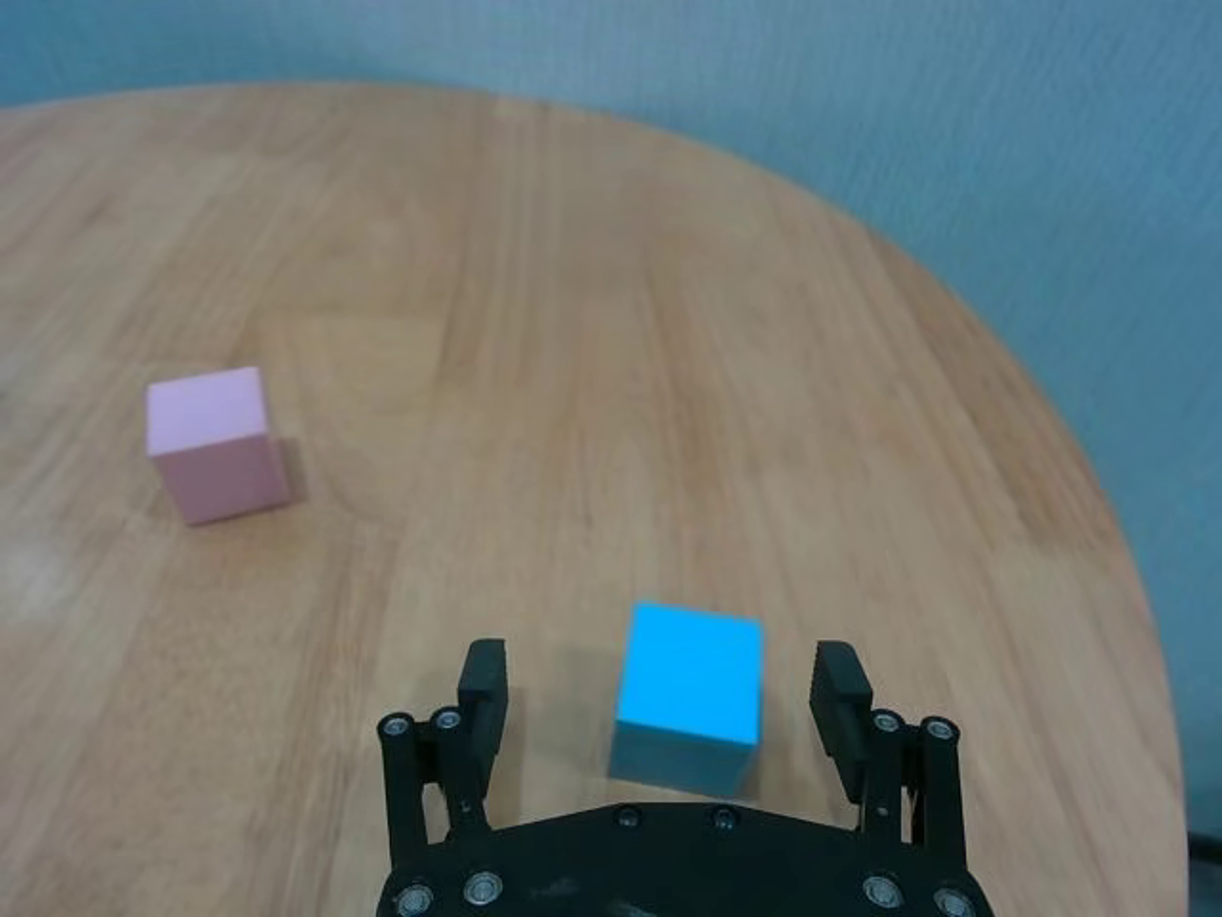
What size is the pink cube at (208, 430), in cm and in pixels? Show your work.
True size: about 4.1 cm
Edges: (196, 377), (228, 515)
Size in pixels = sqrt((228 - 196)^2 + (515 - 377)^2) = 142 px
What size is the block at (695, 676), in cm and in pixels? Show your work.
True size: about 4.0 cm
Edges: (677, 788), (706, 614)
Size in pixels = sqrt((706 - 677)^2 + (788 - 614)^2) = 176 px
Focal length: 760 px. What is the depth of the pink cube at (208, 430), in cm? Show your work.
Depth = focal length * true size / size in pixels = 760 * 4.1 / 142 = 21.9 cm
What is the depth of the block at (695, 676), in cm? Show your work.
Depth = focal length * true size / size in pixels = 760 * 4.0 / 176 = 17.3 cm
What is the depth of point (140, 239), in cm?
32.4
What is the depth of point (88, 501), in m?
0.223
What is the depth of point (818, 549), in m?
0.229
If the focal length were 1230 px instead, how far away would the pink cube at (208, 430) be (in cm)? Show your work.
Depth = focal length * true size / size in pixels = 1230 * 4.1 / 142 = 35.5 cm
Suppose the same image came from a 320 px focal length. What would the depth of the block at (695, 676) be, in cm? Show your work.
Depth = focal length * true size / size in pixels = 320 * 4.0 / 176 = 7.3 cm
